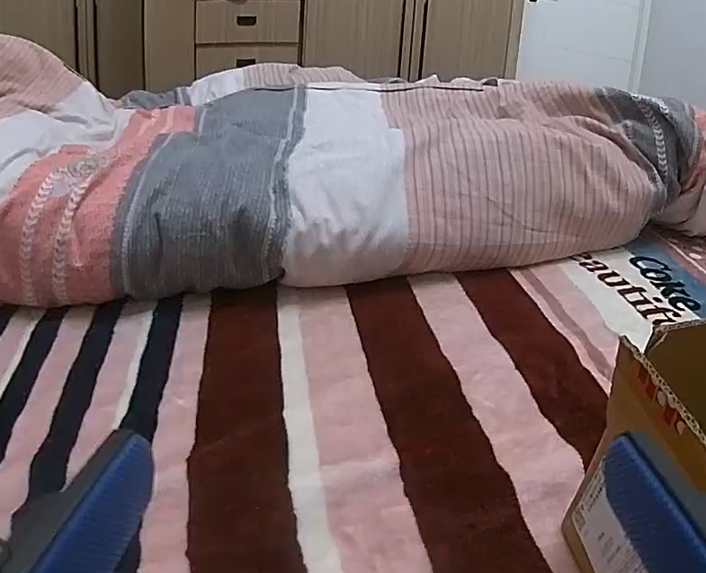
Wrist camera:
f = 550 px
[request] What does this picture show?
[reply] It shows a bed with a striped blanket, a bunched-up duvet across it and an open cardboard box on the right, seen between two blue gripper fingers.
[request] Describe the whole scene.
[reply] A plush blanket with pink, dark red, white and dark stripes covers the surface in front of the gripper, and a bunched-up duvet in pink, grey and white lies across it. An open cardboard box stands at the lower right, partly behind a blue gripper finger. Wooden cabinets and a white door are in the background.
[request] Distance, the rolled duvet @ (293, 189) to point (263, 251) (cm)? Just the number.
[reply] 7.8
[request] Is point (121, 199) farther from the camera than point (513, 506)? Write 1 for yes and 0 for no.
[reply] 1
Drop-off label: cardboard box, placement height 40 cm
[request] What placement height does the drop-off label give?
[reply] The label gives a placement height of 40 cm.
